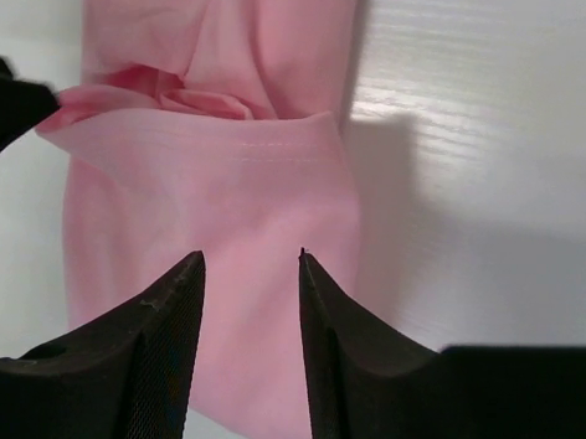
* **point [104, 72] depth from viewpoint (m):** 0.27
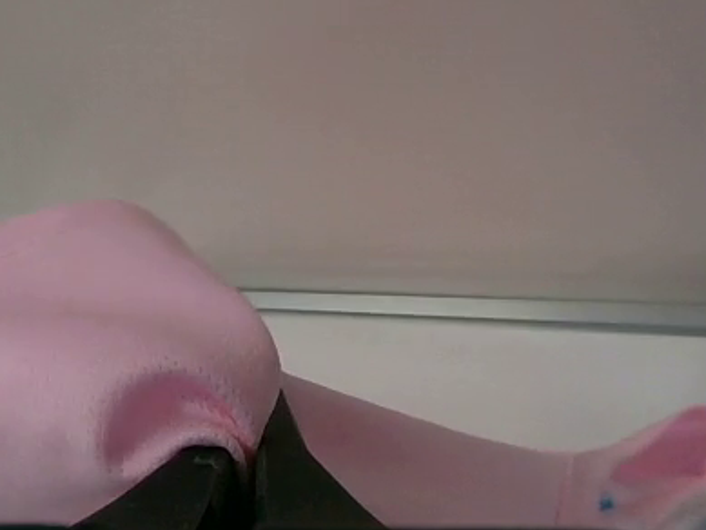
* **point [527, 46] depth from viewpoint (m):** 0.44
